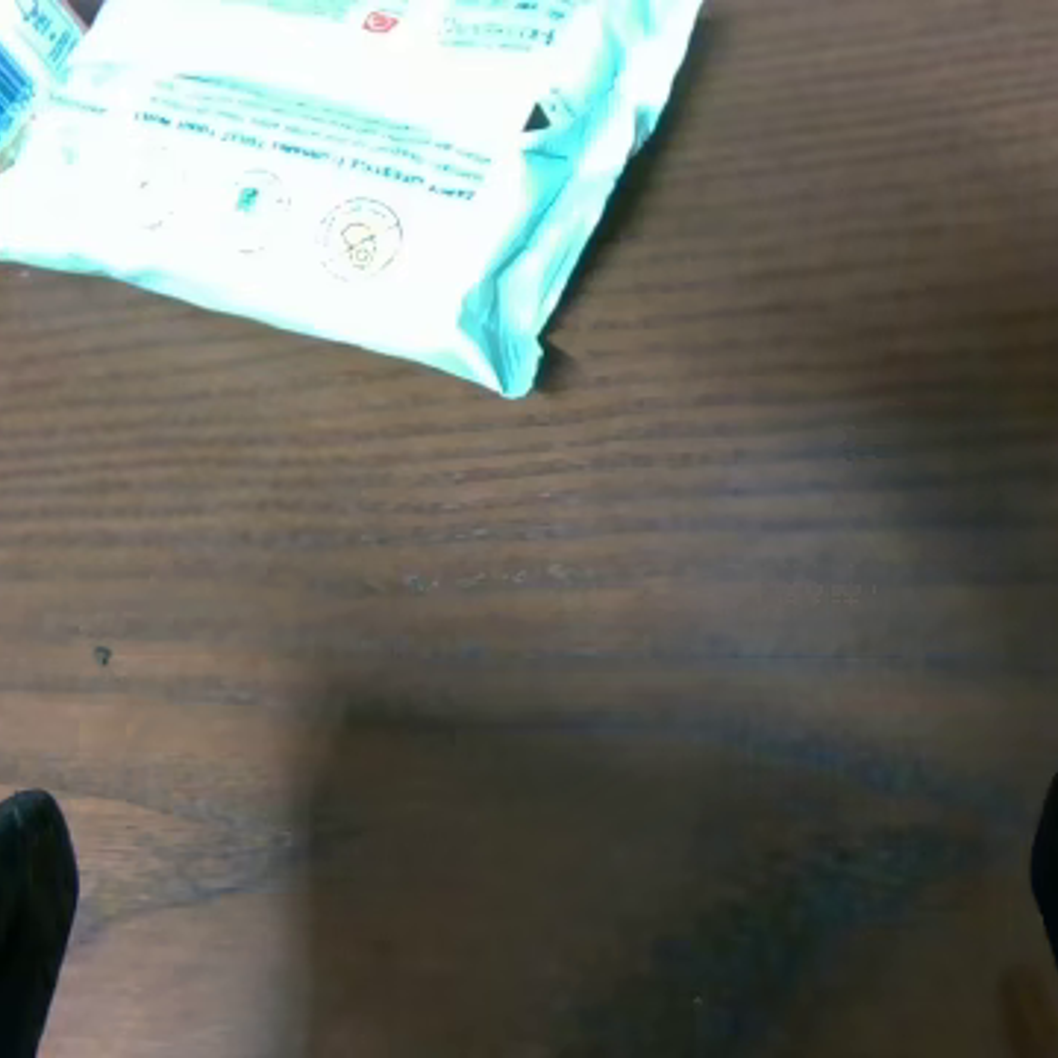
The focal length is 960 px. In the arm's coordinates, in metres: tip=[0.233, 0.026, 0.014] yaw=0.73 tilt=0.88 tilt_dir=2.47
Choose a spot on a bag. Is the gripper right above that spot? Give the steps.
Bag: pixel (318, 163)
Going straight down, the gripper lands at: (581, 893)
Offset right in the image ≈ -0.033 m
Offset up in the image ≈ 0.099 m
Image right, in the arm's axes = (cos(yaw), sin(yaw)) = (cos(0.73), sin(0.73)) = (0.745, 0.667)
Image up, in the arm's axes = (-sin(yaw), cos(yaw)) = (-0.667, 0.745)
Move = offset right * image right + offset up * image up = -0.033 * (0.745, 0.667) + 0.099 * (-0.667, 0.745) = (-0.091, 0.052) m
Target = tip + move = (0.233, 0.026) + (-0.091, 0.052) = (0.142, 0.078) m
Length of the move = sqrt((-0.091)^2 + 0.052^2) = 0.105 m
Lined up (within 0.02 m)? 0.105 >= 0.02, so no
